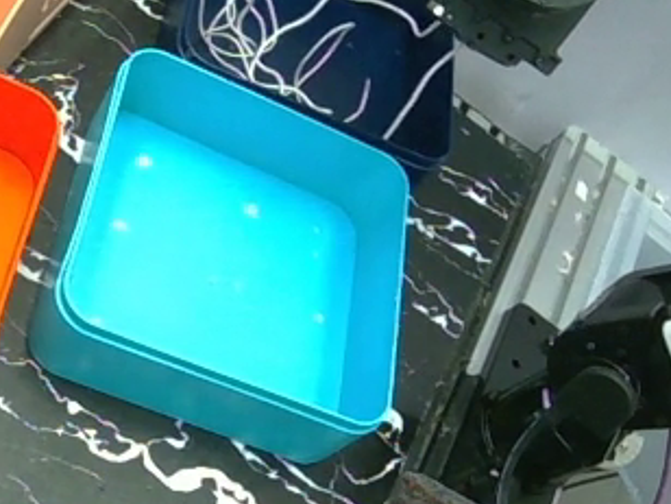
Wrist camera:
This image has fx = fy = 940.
Between the surface at <482, 444> and the surface at <75, 121>, the distance is 311 mm.
Between the surface at <626, 249> and the surface at <469, 352>, the one lying at greater depth is the surface at <626, 249>.
The picture puts the surface at <192, 389> at a depth of 461 mm.
